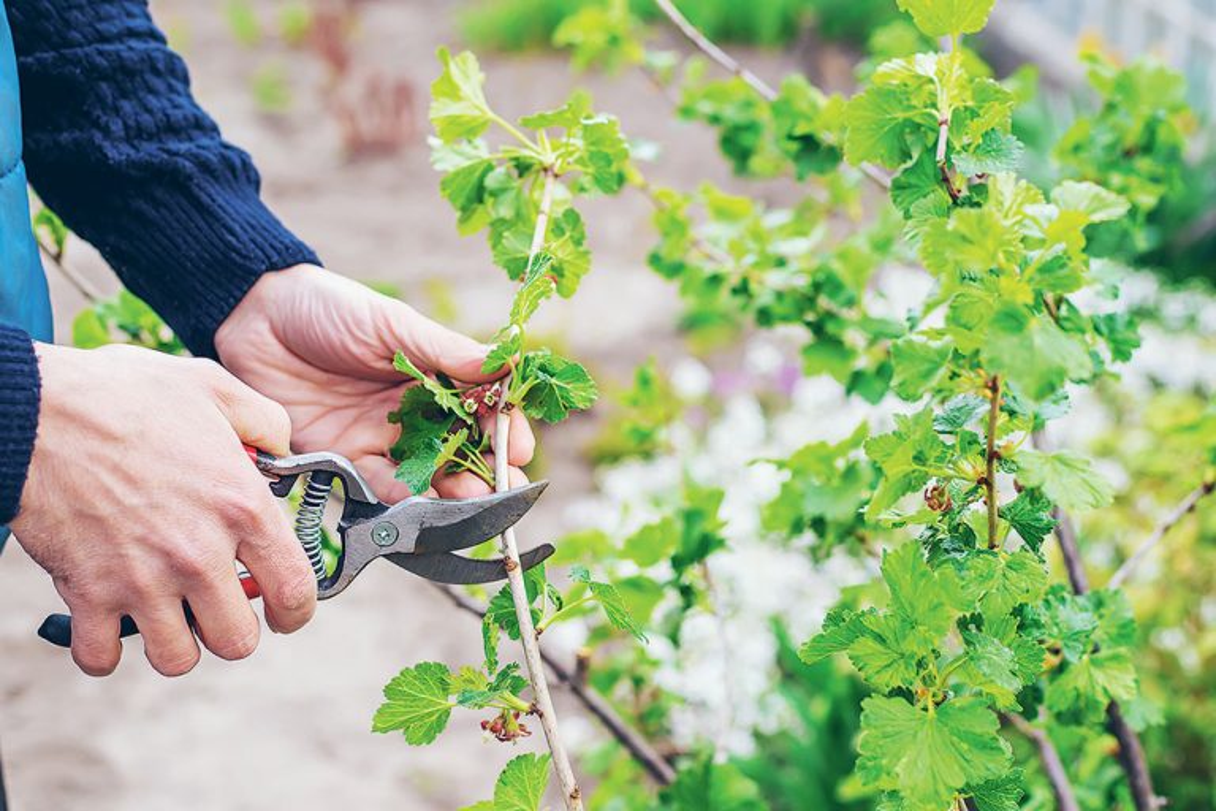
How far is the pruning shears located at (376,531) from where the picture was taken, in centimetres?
75.5 cm.
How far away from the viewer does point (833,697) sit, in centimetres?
120.3 cm.
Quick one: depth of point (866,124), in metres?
0.670 m.
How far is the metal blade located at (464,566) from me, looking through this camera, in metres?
0.777 m.
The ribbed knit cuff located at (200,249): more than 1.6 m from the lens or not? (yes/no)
No.
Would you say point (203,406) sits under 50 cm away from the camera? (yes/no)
No.
